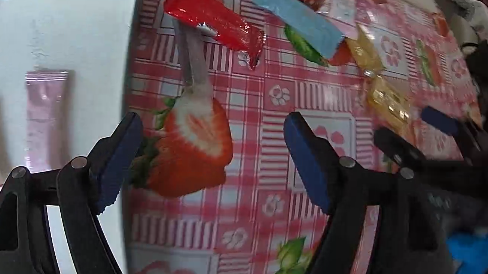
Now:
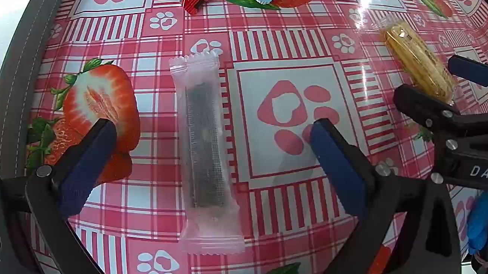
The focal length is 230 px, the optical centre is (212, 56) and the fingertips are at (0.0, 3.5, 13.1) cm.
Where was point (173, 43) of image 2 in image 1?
[256, 84]
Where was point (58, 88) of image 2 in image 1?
[158, 108]
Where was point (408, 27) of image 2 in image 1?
[404, 93]
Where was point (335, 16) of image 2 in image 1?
[361, 79]
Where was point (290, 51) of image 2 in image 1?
[328, 104]
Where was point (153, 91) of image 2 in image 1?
[242, 123]
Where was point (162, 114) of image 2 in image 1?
[248, 141]
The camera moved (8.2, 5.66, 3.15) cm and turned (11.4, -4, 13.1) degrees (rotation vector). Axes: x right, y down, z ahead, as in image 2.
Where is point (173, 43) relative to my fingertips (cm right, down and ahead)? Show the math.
Match in image 1: (256, 84)
Lens distortion: small
With the camera's turn undone = (256, 84) rotated by (-11.4, 4, -13.1) degrees = (286, 119)
Parallax in x = 286 − 173 = 113 px
Pixels from centre = 286 − 212 = 74 px
Depth = (focal length × move right − pixels from centre × move ahead) ÷ parallax = (230 × 8.2 − 74 × 3.15) ÷ 113 = (1886 − 233.1) ÷ 113 = 1652.9 ÷ 113 = 14.6 cm
Right of the camera = (x − centre x) × depth ÷ focal length = (173 − 212) × 14.6 ÷ 230 = -2.5 cm
Down from the camera = (y − centre y) × depth ÷ focal length = (43 − 56) × 14.6 ÷ 230 = -0.8 cm
From the fingertips = (right, down, depth) − fingertips = (-2.5, -0.8, 14.6) − (0.0, 3.5, 13.1) = (-2.5, -4.3, 1.5) cm
Between the fingers? no
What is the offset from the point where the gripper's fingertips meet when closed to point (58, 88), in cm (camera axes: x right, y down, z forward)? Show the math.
Match in image 1: (158, 108)
Lens distortion: too large to triangulate
Estimated depth ≈ 12.2 cm
Right of the camera ≈ -9.8 cm
Down from the camera ≈ 2.0 cm
From the fingertips = (right, down, depth) − fingertips = (-9.8, 2.0, 12.2) − (0.0, 3.5, 13.1) = (-9.8, -1.5, -0.9) cm
Between the fingers? no
